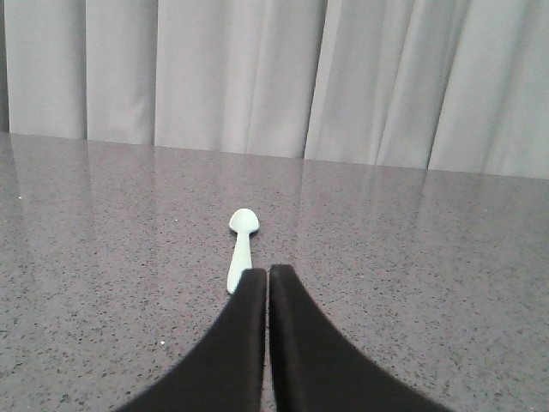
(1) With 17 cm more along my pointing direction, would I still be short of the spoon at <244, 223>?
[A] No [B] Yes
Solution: B
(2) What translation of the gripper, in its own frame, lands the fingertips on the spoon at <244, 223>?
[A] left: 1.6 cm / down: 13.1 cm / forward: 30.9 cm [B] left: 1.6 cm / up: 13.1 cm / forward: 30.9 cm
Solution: A
